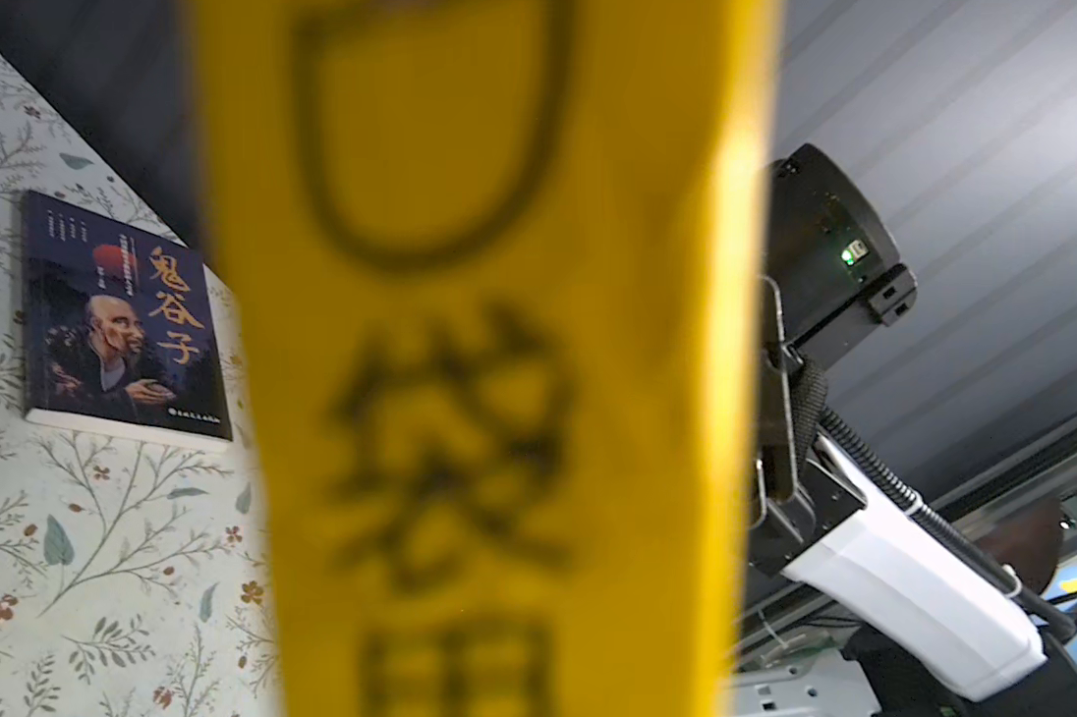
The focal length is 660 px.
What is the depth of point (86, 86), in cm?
65.2
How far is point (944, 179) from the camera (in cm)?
56.9
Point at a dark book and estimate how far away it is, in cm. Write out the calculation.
Location: (119, 316)
Endpoints: (25, 321), (212, 319)
Size in pixels = √((212 − 25)² + (321 − 319)²) = 187 px
Actual size ≈ 14.9 cm
Distance from the camera = focal length × actual size ÷ size in pixels = 660 × 14.9 ÷ 187 = 52.6 cm
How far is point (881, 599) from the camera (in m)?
0.325
